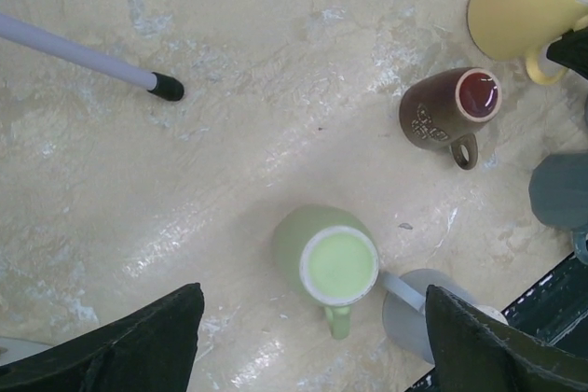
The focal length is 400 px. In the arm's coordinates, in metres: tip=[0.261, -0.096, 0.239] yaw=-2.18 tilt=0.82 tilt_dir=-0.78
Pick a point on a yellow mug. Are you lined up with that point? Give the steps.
Yellow mug: at (513, 25)
Where the gripper would land if lowered straight down: (284, 249)
Error right in the picture ≈ 0.201 m
Error up in the picture ≈ 0.194 m
Picture right, in the arm's axes = (cos(yaw), sin(yaw)) = (cos(-2.18), sin(-2.18)) = (-0.572, -0.820)
Picture up, in the arm's axes = (-sin(yaw), cos(yaw)) = (0.820, -0.572)
Move = error right × picture right + error up × picture up = 0.201 × (-0.572, -0.820) + 0.194 × (0.820, -0.572) = (0.044, -0.276) m
Goal = tip + move = (0.261, -0.096) + (0.044, -0.276) = (0.305, -0.372) m
Length of the move = √(0.044² + (-0.276)²) = 0.279 m
Lined up (within 0.02 m)? 0.279 ≥ 0.02, so no
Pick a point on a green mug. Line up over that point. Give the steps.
Green mug: at (321, 245)
Where the gripper would land if lowered straight down: (284, 249)
Error right in the picture ≈ 0.023 m
Error up in the picture ≈ 0.007 m
Picture right, in the arm's axes = (cos(yaw), sin(yaw)) = (cos(-2.18), sin(-2.18)) = (-0.572, -0.820)
Picture up, in the arm's axes = (-sin(yaw), cos(yaw)) = (0.820, -0.572)
Move = error right × picture right + error up × picture up = 0.023 × (-0.572, -0.820) + 0.007 × (0.820, -0.572) = (-0.007, -0.023) m
Goal = tip + move = (0.261, -0.096) + (-0.007, -0.023) = (0.254, -0.119) m
Length of the move = √((-0.007)² + (-0.023)²) = 0.024 m
Lined up already (within 0.02 m)? 0.024 ≥ 0.02, so no
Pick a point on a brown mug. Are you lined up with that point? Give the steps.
Brown mug: at (451, 103)
Where the gripper would land if lowered straight down: (284, 249)
Error right in the picture ≈ 0.128 m
Error up in the picture ≈ 0.115 m
Picture right, in the arm's axes = (cos(yaw), sin(yaw)) = (cos(-2.18), sin(-2.18)) = (-0.572, -0.820)
Picture up, in the arm's axes = (-sin(yaw), cos(yaw)) = (0.820, -0.572)
Move = error right × picture right + error up × picture up = 0.128 × (-0.572, -0.820) + 0.115 × (0.820, -0.572) = (0.021, -0.171) m
Goal = tip + move = (0.261, -0.096) + (0.021, -0.171) = (0.282, -0.267) m
Length of the move = √(0.021² + (-0.171)²) = 0.172 m
Lined up (within 0.02 m)? 0.172 ≥ 0.02, so no
